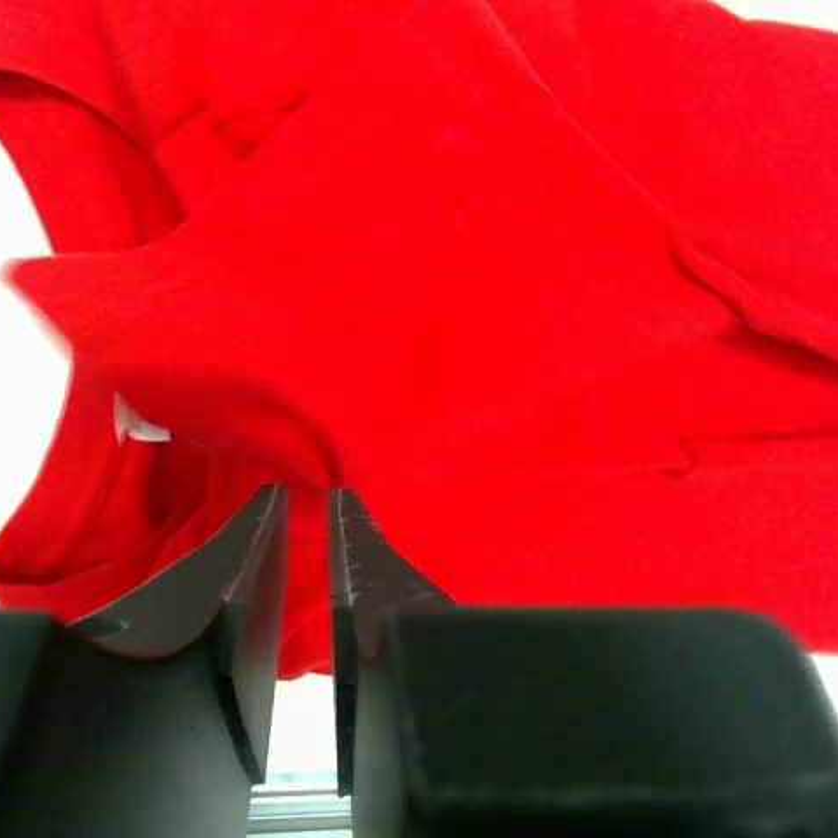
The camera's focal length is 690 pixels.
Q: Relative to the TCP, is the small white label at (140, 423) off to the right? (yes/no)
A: no
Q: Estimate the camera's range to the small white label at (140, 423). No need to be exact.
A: 0.23 meters
